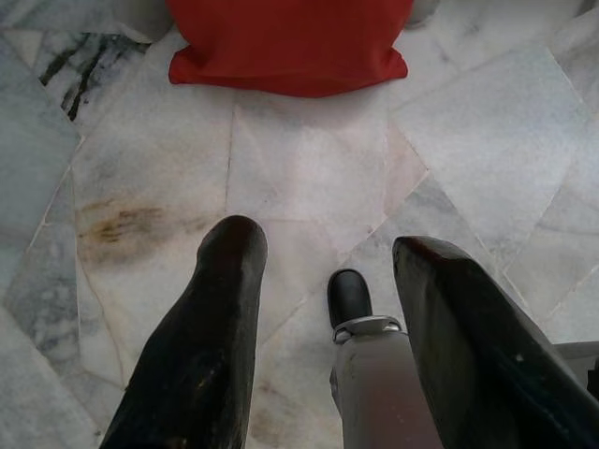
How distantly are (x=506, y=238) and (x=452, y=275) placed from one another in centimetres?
66.3

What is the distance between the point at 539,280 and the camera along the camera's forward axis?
647 mm

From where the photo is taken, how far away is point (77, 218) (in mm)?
663

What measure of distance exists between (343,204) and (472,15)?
40.6 centimetres

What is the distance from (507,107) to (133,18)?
0.664 meters

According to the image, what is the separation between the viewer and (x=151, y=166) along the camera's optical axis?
0.662 m

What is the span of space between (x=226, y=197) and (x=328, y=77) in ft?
0.861

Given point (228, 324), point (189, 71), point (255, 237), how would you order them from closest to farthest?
point (228, 324) → point (255, 237) → point (189, 71)

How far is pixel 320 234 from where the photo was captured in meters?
0.655

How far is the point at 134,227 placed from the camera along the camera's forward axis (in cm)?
66.2

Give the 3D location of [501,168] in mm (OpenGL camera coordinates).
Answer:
(348, 95, -655)

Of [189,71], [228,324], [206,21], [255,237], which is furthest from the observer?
[189,71]

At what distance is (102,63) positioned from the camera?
66.4 centimetres

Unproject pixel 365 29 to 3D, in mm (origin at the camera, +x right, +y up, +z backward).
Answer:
(76, 231, -449)

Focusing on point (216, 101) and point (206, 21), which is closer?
point (206, 21)

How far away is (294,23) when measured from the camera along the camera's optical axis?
0.444m

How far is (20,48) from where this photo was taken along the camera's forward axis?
2.189 feet

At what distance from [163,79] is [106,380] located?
53.8 centimetres

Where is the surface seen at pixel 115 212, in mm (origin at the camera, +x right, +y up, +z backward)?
(-328, 18, -662)

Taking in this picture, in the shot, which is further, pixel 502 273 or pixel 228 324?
pixel 502 273

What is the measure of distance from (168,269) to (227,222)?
0.607 metres

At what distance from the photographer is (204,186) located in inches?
25.99

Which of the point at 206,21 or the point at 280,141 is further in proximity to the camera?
the point at 280,141
